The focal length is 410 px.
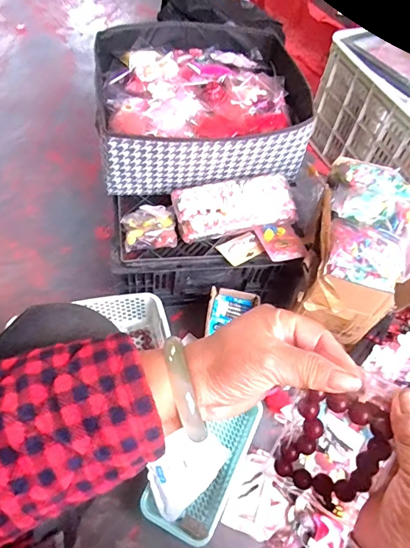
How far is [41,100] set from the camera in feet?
4.324

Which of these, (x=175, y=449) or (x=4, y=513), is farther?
(x=175, y=449)

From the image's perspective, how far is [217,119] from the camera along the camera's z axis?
2.537 feet

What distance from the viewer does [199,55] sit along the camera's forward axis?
0.892m

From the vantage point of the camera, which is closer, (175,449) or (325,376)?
(325,376)

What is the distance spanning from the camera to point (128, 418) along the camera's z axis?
0.252 metres

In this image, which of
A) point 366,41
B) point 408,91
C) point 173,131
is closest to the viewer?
point 173,131

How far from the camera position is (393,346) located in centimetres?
89.3

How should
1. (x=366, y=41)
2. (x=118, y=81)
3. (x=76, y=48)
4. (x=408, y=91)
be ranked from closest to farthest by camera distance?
(x=118, y=81) → (x=408, y=91) → (x=366, y=41) → (x=76, y=48)

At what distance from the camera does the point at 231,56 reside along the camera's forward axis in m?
0.870

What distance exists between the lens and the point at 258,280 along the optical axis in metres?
0.865

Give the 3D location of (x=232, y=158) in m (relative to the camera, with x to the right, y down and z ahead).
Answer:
(0.051, -0.217, 0.764)

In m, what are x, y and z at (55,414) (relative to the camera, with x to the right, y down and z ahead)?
(-0.092, 0.087, 0.251)

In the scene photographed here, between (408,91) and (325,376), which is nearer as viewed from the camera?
(325,376)

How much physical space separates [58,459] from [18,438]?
0.089 feet

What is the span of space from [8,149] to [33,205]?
18.5 centimetres

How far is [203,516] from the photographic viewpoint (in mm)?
714

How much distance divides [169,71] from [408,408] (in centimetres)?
74.3

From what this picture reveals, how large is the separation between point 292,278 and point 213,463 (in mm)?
394

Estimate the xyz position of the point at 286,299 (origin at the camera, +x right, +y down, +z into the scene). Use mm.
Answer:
(176, 55, 884)

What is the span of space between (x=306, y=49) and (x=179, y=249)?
47.42 inches

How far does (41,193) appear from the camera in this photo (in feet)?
3.663

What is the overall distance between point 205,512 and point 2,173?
962mm
